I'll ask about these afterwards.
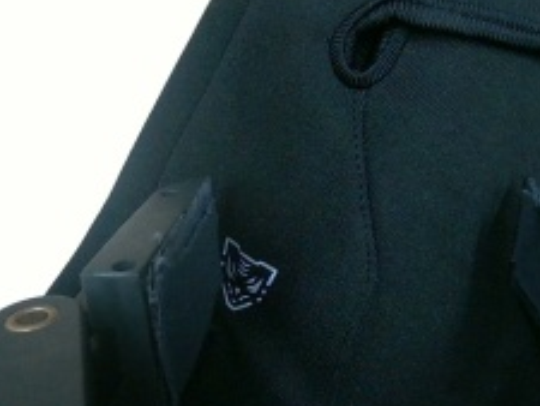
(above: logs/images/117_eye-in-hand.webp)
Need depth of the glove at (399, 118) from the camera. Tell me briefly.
Looks like 0.096m.
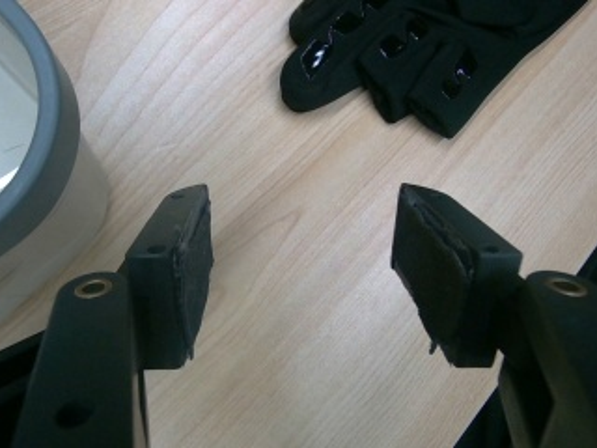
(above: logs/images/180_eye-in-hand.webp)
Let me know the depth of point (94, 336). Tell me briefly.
The depth is 0.061m.
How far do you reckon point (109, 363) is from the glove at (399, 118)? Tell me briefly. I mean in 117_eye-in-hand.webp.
Around 0.064m.
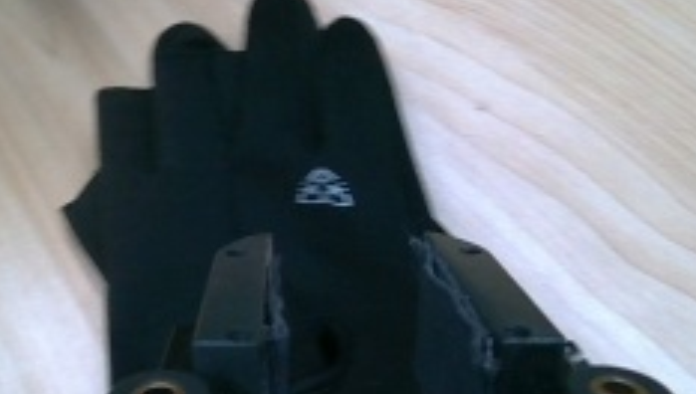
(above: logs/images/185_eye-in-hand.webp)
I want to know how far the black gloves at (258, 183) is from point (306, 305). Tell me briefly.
About 0.044m.
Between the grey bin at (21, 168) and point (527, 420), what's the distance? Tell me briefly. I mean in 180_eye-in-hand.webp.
Close to 0.108m.
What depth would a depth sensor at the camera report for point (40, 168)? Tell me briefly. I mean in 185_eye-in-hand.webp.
Its depth is about 0.234m.
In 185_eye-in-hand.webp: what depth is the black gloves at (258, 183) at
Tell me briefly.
Close to 0.197m.
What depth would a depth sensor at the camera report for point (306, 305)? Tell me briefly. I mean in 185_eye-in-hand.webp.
Approximately 0.173m.
